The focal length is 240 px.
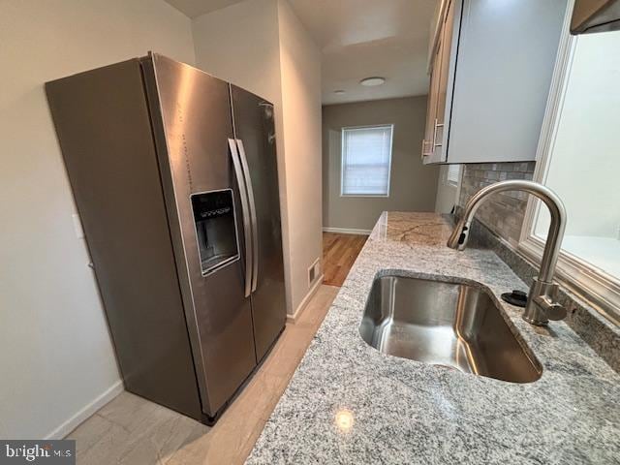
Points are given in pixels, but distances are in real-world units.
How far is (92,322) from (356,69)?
3.45 meters

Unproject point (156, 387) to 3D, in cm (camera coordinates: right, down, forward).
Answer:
(-91, 92, 142)

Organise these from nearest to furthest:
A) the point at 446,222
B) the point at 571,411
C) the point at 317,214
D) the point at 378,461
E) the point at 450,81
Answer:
the point at 378,461 < the point at 571,411 < the point at 450,81 < the point at 446,222 < the point at 317,214

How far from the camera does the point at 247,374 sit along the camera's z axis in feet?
5.23

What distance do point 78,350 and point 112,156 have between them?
1.10 meters

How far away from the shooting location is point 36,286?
1157 mm

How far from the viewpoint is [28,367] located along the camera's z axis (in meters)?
1.14

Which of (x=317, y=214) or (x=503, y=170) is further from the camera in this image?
(x=317, y=214)

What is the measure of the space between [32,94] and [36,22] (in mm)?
317

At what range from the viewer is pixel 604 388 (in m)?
0.48

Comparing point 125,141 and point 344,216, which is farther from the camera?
point 344,216

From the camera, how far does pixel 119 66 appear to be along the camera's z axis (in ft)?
3.17

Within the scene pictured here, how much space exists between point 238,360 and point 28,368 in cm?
98

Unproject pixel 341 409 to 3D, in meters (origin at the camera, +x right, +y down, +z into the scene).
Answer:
(0.06, 0.33, 0.45)

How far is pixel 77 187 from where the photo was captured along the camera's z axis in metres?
1.24

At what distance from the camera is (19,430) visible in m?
1.13

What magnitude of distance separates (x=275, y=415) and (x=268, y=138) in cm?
161

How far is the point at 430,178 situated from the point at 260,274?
3920 millimetres

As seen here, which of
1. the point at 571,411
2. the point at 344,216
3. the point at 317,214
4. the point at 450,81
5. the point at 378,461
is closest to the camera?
the point at 378,461

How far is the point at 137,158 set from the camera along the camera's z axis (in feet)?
3.41

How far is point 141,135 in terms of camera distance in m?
1.00

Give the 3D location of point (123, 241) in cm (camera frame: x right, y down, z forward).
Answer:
(-94, 5, 121)

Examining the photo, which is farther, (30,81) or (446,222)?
(446,222)
